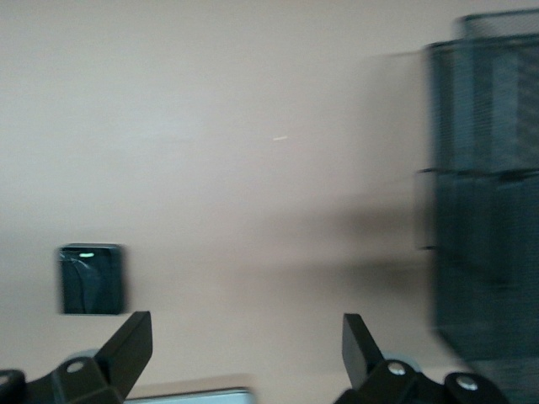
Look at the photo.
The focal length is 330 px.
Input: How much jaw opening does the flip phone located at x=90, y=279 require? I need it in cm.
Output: 7.7 cm.
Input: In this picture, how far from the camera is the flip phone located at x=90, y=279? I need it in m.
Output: 0.380 m.
